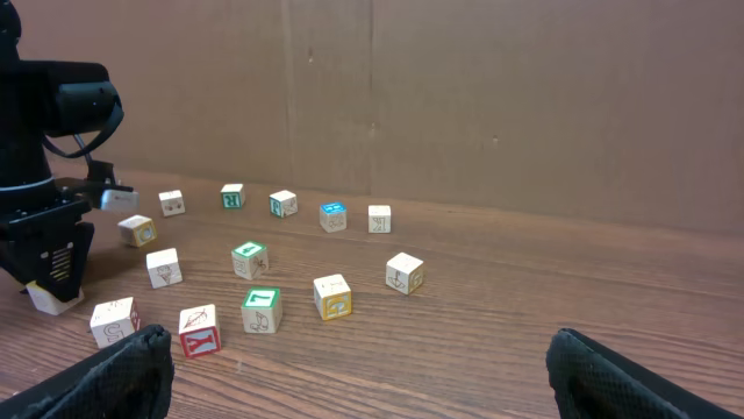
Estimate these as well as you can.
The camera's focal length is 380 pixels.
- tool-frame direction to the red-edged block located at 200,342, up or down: down
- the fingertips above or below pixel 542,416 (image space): above
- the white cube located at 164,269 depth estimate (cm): 40.9
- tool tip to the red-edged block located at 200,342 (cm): 28.1
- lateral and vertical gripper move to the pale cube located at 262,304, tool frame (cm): left 9.9, down 15.2
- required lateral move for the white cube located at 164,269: left
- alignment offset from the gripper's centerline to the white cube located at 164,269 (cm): left 22.4, down 16.0
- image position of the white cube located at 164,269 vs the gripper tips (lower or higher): higher
